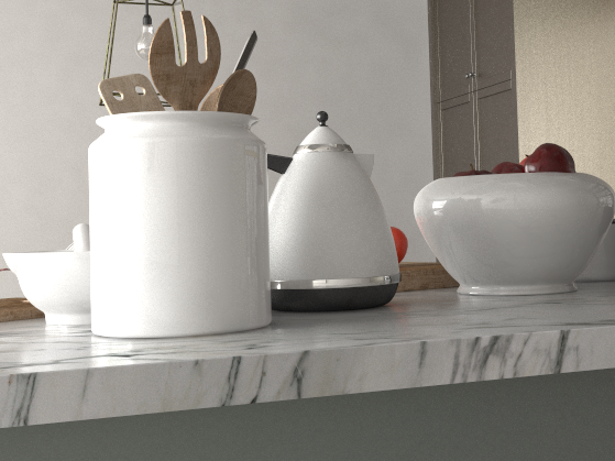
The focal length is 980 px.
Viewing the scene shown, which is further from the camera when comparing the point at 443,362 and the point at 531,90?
the point at 531,90

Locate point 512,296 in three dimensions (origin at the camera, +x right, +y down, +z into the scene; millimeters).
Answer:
(259, 84, 1225)

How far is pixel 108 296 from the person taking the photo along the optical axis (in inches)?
36.7

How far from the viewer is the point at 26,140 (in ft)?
19.3

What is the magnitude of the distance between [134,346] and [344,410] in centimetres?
19

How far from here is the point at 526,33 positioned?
14.7 ft

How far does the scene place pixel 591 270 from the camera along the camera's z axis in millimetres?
1427

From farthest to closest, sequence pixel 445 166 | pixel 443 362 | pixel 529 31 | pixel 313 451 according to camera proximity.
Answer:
1. pixel 445 166
2. pixel 529 31
3. pixel 313 451
4. pixel 443 362

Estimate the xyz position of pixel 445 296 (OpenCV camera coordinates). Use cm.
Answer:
(18, 9, 127)

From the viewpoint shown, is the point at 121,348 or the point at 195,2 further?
the point at 195,2

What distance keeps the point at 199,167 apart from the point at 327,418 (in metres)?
0.26

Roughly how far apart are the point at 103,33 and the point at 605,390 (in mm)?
5446

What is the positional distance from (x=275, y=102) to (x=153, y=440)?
5532 mm

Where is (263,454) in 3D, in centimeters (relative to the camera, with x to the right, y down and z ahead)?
(-4, 19, 87)

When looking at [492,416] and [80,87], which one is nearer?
[492,416]

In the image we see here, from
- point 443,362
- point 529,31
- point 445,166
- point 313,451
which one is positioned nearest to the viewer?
point 443,362

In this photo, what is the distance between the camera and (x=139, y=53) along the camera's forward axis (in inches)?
133

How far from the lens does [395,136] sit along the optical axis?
6.50 m

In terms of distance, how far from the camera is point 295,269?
1101 mm

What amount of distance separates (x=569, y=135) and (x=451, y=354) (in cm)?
393

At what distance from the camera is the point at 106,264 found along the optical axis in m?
0.94

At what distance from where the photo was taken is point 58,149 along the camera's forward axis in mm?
5944

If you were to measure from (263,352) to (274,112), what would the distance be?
5.57m
